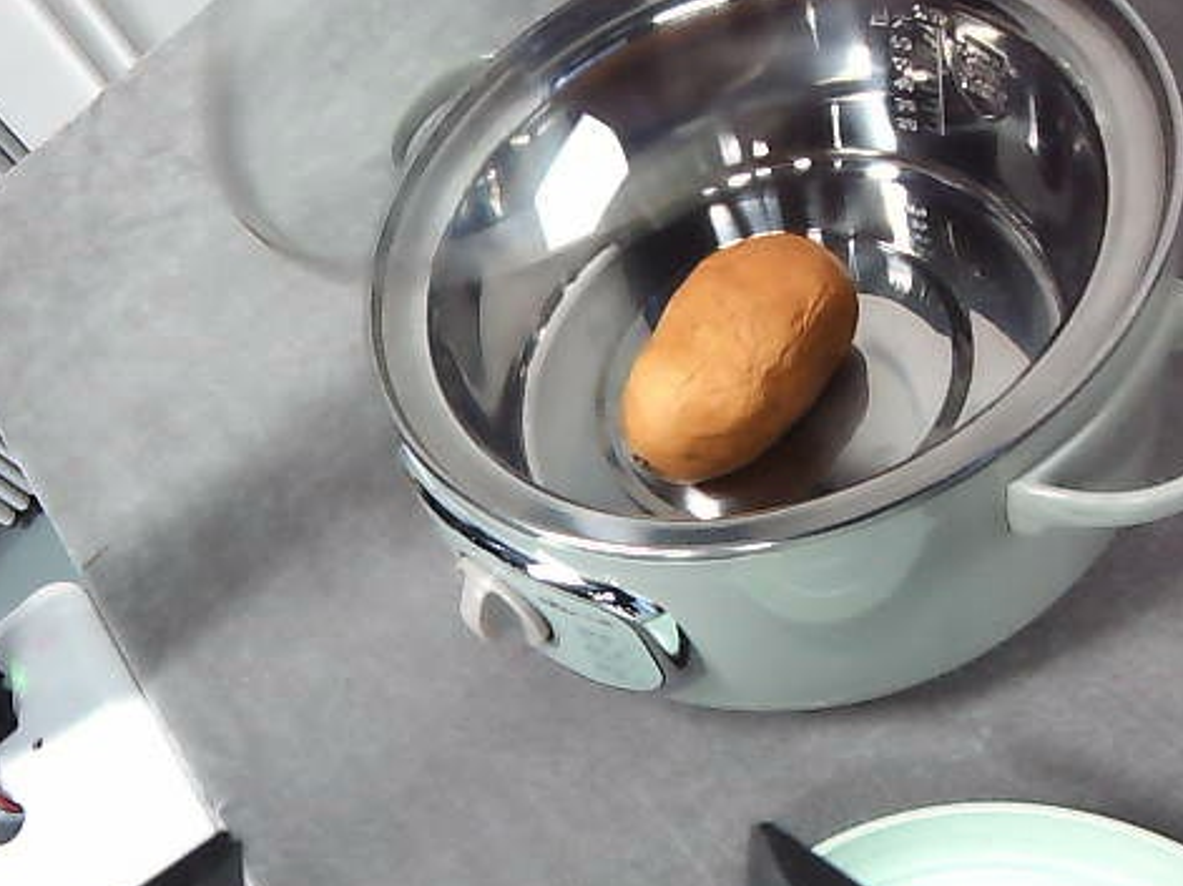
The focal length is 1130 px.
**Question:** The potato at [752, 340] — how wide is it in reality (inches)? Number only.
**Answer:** 2.3

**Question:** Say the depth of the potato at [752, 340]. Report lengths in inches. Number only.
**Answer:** 14.2

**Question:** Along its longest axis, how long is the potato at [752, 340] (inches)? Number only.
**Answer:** 3.4

